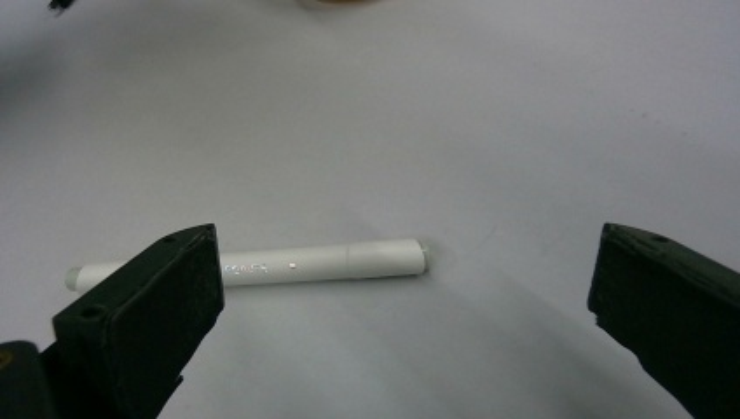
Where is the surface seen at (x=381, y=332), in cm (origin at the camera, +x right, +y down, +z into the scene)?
(0.4, 4.2, 12.9)

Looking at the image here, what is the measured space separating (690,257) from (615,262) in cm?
1.3

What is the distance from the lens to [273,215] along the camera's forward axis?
0.535 ft

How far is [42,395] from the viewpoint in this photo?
49mm

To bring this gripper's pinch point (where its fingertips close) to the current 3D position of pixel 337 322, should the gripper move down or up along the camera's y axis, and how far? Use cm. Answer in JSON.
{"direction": "down", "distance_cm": 3.1}

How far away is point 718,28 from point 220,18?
10.88 inches

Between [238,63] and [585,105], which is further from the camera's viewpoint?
[238,63]

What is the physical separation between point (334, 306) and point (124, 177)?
0.14 meters

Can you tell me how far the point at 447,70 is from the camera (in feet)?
0.62

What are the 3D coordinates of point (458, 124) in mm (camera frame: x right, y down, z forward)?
(40, -38, 169)

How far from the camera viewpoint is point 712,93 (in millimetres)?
152

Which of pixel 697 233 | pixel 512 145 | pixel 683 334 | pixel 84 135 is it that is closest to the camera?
pixel 683 334

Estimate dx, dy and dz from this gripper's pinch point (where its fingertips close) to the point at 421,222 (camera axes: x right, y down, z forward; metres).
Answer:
(0.012, -0.003, 0.035)

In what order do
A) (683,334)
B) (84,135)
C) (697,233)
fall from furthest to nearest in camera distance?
(84,135) > (697,233) > (683,334)

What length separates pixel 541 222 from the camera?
0.453 ft

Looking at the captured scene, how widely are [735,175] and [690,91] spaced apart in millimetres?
42

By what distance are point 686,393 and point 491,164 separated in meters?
0.10

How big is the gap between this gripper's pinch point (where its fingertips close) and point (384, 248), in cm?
2.1

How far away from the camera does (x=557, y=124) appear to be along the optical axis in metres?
0.16

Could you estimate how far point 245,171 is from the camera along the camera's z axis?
0.18 meters

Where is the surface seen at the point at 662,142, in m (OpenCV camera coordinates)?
(0.114, -0.026, 0.145)

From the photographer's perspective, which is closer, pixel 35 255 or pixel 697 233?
pixel 697 233

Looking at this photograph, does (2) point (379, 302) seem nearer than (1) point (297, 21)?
Yes

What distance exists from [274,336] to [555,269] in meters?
0.10

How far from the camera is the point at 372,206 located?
156 mm

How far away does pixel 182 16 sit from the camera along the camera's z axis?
269 mm

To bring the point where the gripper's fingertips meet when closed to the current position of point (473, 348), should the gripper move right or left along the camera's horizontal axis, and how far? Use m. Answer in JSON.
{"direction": "right", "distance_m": 0.025}
